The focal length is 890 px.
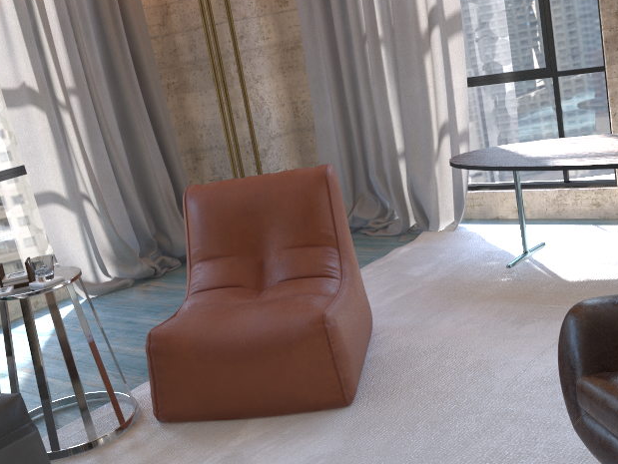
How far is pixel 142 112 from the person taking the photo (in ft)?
18.2

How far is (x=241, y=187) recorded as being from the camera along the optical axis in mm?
3707

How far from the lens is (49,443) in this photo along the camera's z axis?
326cm

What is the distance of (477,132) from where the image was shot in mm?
5410

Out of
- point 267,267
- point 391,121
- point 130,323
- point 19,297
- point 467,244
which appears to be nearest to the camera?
point 19,297

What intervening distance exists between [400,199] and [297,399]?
2.48 m

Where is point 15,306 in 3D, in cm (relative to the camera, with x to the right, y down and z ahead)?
(-173, 44, 511)

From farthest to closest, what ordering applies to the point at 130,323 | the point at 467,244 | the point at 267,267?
1. the point at 467,244
2. the point at 130,323
3. the point at 267,267

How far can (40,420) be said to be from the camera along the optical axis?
3512 mm

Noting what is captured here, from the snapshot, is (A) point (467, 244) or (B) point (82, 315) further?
(A) point (467, 244)

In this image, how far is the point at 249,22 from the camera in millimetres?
5849

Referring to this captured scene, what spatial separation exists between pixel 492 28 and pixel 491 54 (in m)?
0.15

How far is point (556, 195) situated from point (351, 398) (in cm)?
249

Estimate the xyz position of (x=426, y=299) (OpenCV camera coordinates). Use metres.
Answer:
(0.54, 0.31, 4.12)

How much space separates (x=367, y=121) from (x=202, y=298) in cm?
229

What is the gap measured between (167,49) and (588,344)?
4449 mm

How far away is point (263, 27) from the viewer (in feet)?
19.5

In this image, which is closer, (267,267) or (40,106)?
(267,267)

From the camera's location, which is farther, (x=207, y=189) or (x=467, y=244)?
(x=467, y=244)

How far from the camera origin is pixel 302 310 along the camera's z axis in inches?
124

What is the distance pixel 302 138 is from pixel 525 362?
326 centimetres

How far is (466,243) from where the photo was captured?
4.96m

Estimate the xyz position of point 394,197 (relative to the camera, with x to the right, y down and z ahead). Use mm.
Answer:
(513, -209, 5382)
